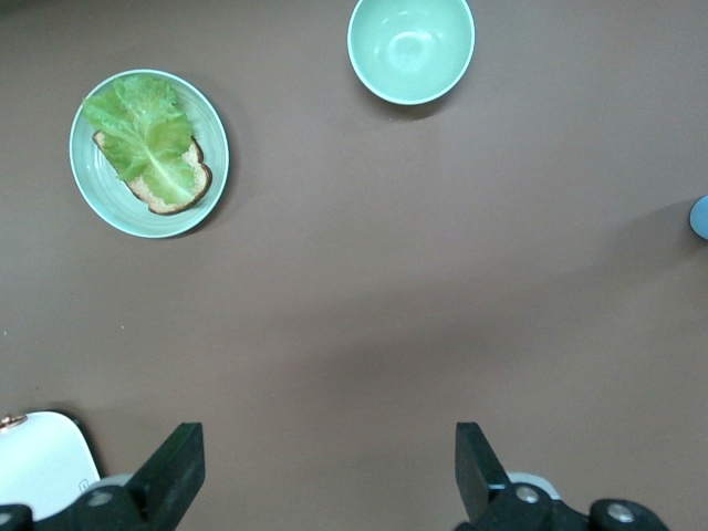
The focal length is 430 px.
farther of the spot at pixel <111, 155> and the spot at pixel <33, 408> - the spot at pixel <33, 408>
the spot at pixel <111, 155>–the spot at pixel <410, 379> distance - 467mm
distance from the spot at pixel <410, 299> to the spot at pixel <642, 433> - 350mm
the spot at pixel <467, 209> z-depth - 524mm
estimated depth of the spot at pixel <499, 339> - 546mm
the spot at pixel <642, 433> z-depth - 553mm
the spot at pixel <410, 299> depth value - 545mm
